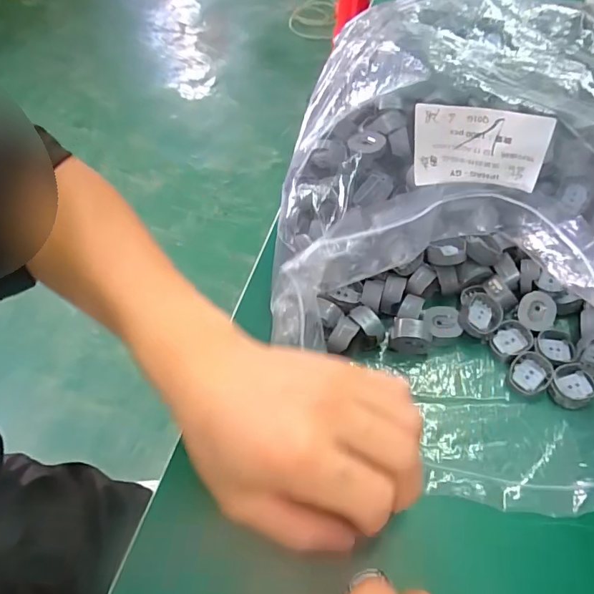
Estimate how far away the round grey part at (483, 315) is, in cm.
31.8
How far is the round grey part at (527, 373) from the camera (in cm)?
30.3
